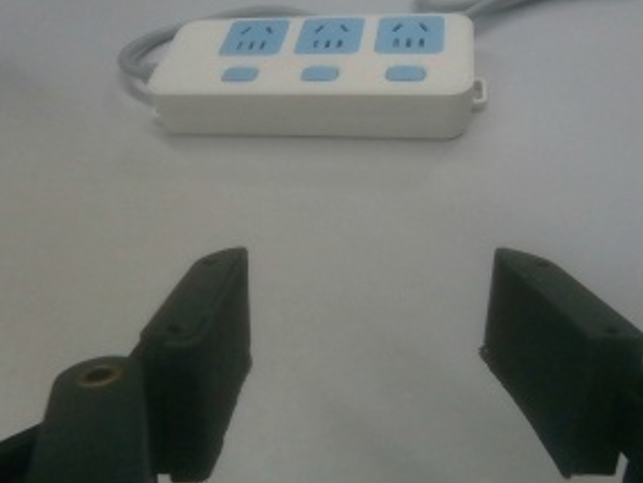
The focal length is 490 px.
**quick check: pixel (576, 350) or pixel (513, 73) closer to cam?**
pixel (576, 350)

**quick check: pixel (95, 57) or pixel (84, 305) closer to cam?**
pixel (84, 305)

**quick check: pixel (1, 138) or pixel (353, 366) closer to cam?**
pixel (353, 366)

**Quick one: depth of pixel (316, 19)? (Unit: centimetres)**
27.5

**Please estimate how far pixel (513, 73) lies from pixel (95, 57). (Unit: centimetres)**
27.1

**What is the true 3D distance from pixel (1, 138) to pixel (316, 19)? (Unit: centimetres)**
20.1

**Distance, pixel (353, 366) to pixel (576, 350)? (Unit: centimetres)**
11.8

